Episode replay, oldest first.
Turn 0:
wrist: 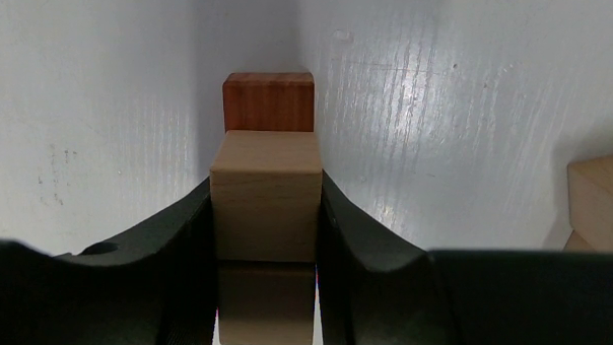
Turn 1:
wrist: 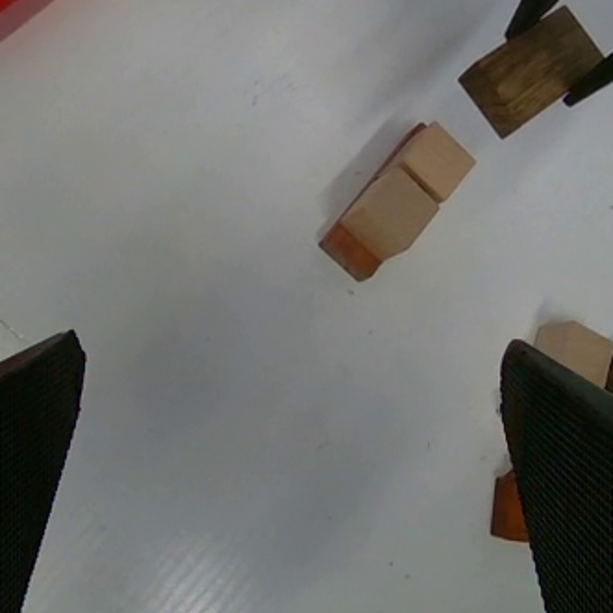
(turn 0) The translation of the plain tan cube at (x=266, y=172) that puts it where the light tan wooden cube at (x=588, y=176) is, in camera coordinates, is 11.4 centimetres right, 0.6 centimetres down and 3.7 centimetres forward.
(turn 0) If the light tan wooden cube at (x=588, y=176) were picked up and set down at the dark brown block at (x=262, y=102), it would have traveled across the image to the left.
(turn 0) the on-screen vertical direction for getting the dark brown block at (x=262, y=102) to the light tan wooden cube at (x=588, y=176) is down
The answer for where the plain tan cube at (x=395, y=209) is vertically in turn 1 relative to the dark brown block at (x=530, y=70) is down.
